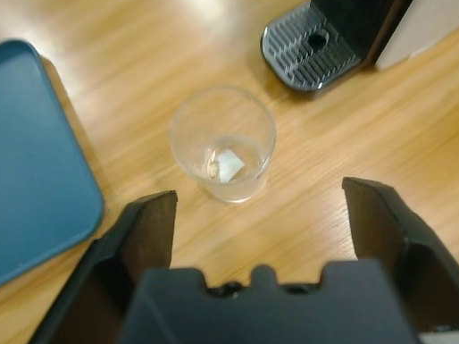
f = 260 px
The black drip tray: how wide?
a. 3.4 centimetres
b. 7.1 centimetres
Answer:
b
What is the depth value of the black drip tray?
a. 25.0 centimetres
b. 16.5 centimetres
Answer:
a
